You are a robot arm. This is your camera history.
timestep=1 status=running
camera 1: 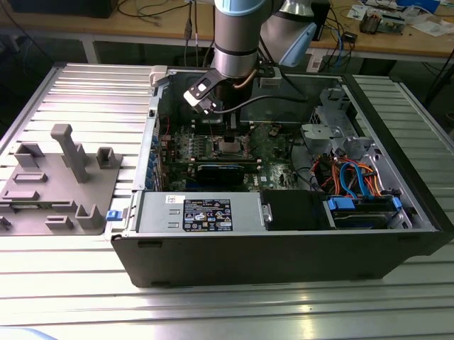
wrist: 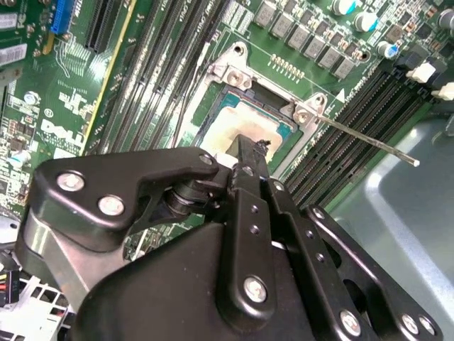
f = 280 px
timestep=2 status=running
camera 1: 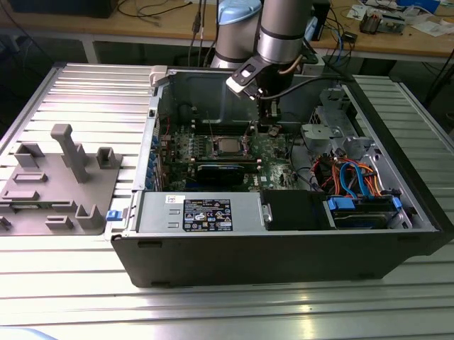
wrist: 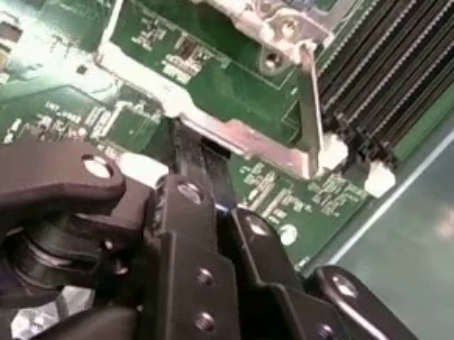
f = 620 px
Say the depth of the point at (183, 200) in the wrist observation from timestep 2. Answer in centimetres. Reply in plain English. 12.1 cm.
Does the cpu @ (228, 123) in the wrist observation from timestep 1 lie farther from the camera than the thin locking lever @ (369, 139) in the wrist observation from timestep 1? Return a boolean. True
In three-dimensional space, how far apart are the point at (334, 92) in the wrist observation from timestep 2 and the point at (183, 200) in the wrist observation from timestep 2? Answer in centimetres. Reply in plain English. Approximately 10.3 cm.
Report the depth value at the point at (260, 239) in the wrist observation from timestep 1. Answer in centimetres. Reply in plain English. 7.9 cm.
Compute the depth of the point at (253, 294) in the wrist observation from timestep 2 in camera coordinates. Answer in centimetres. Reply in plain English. Around 10.8 cm.
